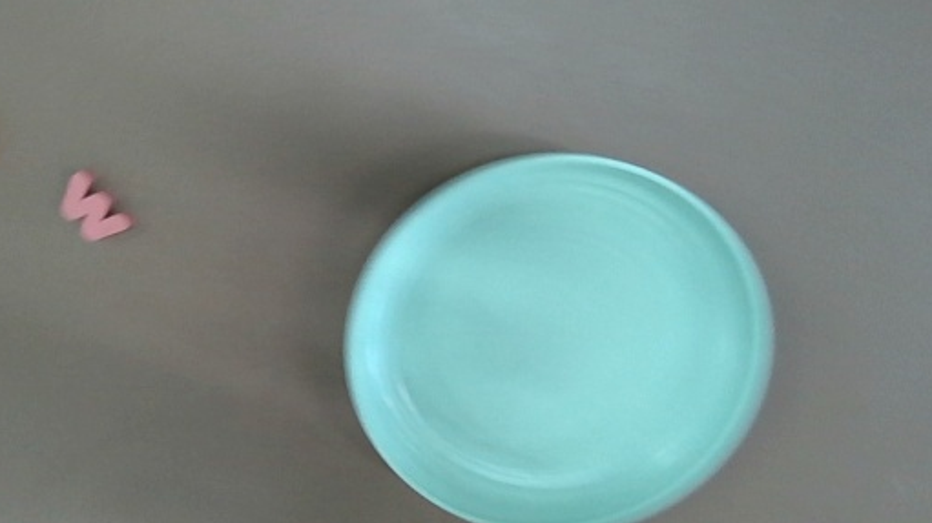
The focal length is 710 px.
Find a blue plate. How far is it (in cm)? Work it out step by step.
Pixel: (560, 334)
Edges: (345, 345), (772, 345)
Size in pixels = 772 - 345 = 427 px
Physical size ≈ 20.0 cm
Distance = focal length · physical size / size in pixels = 710 · 20.0 / 427 = 33.3 cm
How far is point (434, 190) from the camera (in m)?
0.34
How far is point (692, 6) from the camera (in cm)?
30.2
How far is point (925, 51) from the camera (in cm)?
30.0
